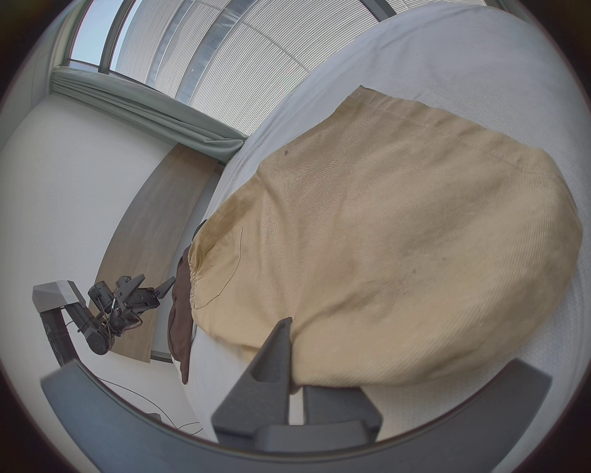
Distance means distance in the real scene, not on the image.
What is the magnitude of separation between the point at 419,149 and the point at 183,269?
616 mm

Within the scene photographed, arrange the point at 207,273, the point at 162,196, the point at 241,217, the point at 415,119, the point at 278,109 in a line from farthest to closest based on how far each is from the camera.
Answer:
the point at 162,196 > the point at 278,109 > the point at 207,273 > the point at 241,217 > the point at 415,119

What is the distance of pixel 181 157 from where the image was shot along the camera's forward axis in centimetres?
101.0

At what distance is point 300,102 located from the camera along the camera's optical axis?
40.6 centimetres

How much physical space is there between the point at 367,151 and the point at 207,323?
32.0 centimetres

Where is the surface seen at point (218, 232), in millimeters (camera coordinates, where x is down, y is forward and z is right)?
(-10, 279, -142)

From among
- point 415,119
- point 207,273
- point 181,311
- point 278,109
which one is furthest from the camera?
point 278,109

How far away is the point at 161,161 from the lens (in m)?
0.90

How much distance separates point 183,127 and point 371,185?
139.2 centimetres

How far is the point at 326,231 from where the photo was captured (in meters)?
0.14

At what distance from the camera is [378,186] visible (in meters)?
0.12

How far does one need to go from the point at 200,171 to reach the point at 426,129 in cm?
138.9

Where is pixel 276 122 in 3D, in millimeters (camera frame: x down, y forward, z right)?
(-426, 515, -68)

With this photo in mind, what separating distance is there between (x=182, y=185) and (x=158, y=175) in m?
0.20

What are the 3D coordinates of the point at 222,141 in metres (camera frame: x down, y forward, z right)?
(-0.719, 1.031, -0.543)

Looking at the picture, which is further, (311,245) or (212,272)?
(212,272)

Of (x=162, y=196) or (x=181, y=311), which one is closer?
(x=181, y=311)

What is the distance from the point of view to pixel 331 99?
236mm

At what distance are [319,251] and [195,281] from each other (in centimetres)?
30.4

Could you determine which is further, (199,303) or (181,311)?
(181,311)

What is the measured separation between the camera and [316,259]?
138 millimetres

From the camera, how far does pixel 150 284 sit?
662mm

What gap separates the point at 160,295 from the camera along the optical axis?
29.3cm
